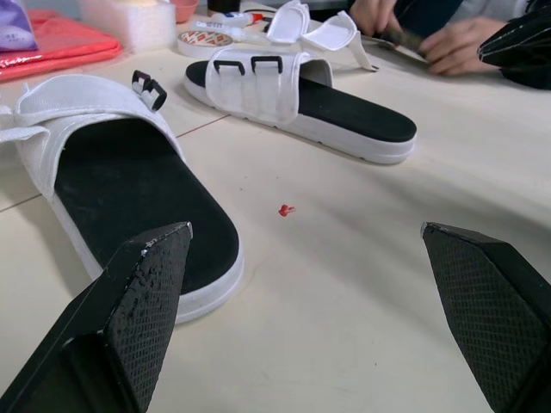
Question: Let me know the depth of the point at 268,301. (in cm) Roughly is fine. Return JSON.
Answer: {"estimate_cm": 19}

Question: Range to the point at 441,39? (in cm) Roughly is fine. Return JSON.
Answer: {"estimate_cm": 52}

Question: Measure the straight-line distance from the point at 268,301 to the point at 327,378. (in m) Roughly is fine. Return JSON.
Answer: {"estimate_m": 0.05}

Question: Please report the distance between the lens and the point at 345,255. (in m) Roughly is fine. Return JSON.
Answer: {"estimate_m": 0.22}

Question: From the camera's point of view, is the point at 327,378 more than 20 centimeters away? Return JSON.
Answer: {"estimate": false}

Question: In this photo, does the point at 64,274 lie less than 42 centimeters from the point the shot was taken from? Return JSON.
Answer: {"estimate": true}

